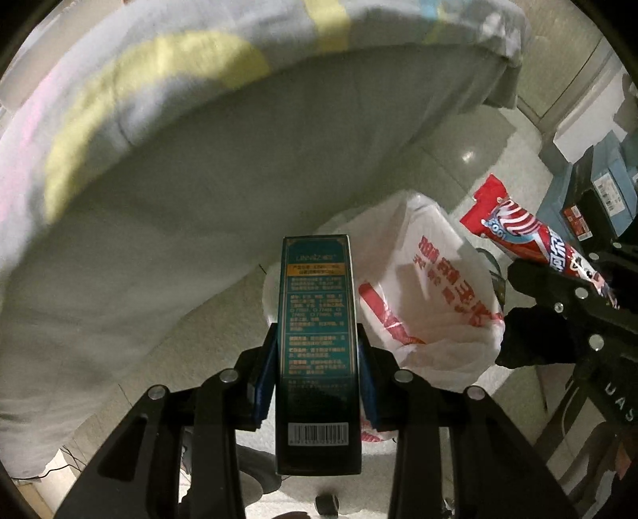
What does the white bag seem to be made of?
It seems to be made of thin plastic.
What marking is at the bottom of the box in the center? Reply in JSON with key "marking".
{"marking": "barcode"}
Between the spot at pixel (x=453, y=254) and the wrapper seen at (x=518, y=236), which is further from where the shot was taken?
The spot at pixel (x=453, y=254).
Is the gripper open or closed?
Partly open, around a box
Work out how far the dark green box seen at (x=318, y=319) is from the camera's viewpoint.
10.5 centimeters.
